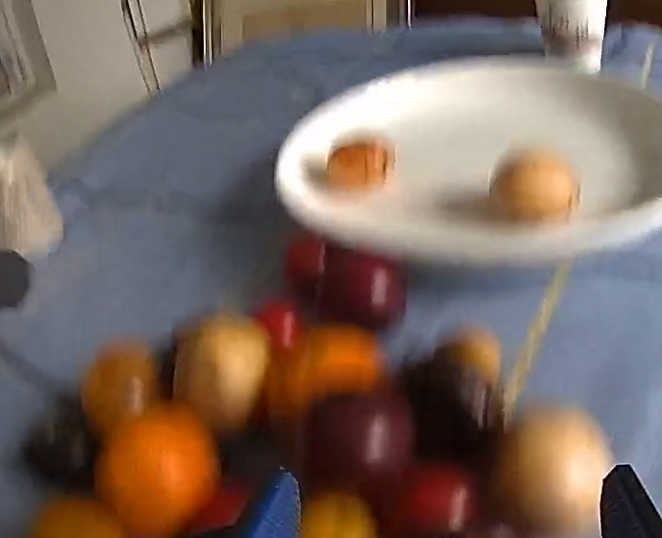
* **camera-to-point at 128,362 distance (cm):** 23.8
* **the point at 524,122 depth from viewpoint (cm):** 40.2
* **the point at 414,330 depth (from camera) (cm):** 26.5
* **the point at 488,492 distance to camera (cm):** 16.2
